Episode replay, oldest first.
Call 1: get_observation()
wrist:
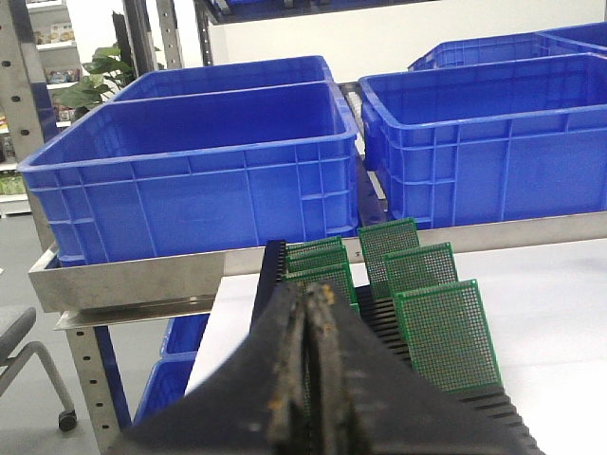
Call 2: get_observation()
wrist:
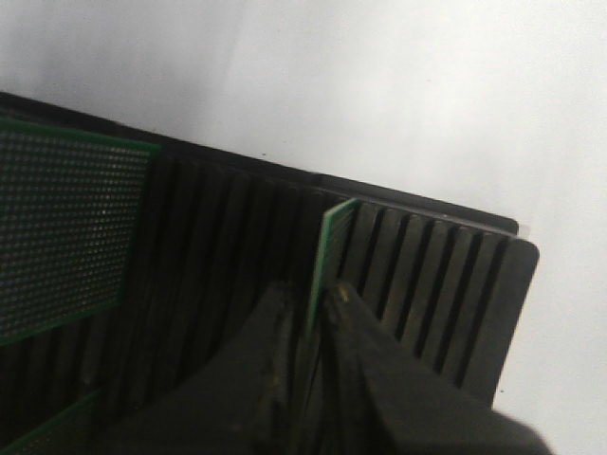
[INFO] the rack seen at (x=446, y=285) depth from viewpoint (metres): 0.175
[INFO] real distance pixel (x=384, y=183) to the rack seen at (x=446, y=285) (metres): 0.055
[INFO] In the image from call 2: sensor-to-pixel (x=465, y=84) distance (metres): 0.209
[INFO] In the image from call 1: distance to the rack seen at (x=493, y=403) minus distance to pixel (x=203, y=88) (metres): -0.809
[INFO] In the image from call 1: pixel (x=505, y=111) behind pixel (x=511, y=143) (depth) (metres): 0.280
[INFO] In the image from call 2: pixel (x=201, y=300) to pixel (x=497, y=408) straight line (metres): 0.144
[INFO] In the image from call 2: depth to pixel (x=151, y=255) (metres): 0.171
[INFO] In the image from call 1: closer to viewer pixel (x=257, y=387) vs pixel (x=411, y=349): pixel (x=257, y=387)
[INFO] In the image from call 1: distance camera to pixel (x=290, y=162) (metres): 0.578
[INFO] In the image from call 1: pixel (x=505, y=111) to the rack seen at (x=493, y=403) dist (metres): 0.667
